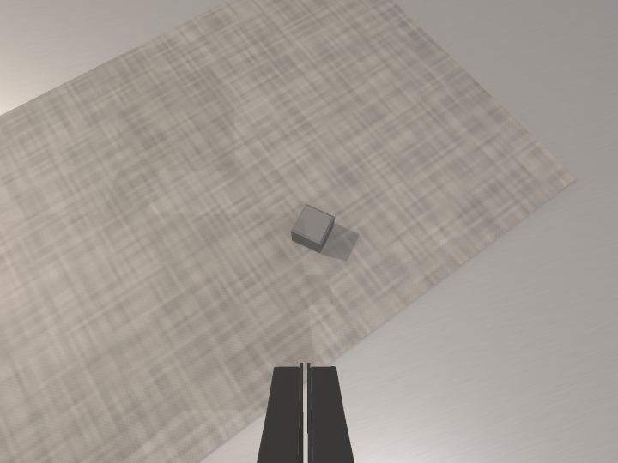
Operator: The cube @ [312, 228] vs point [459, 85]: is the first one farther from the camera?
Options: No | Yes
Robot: No
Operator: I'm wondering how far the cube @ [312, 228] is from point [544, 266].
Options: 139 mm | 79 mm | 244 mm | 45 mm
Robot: 139 mm
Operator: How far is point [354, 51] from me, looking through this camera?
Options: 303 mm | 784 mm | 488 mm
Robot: 303 mm
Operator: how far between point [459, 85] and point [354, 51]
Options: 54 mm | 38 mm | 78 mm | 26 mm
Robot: 78 mm
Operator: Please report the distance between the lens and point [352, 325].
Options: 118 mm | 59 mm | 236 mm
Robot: 236 mm
